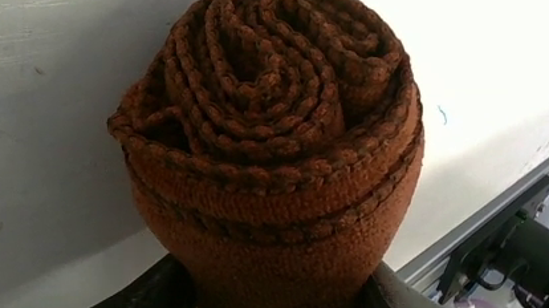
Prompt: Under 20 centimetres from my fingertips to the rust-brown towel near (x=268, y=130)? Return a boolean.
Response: true

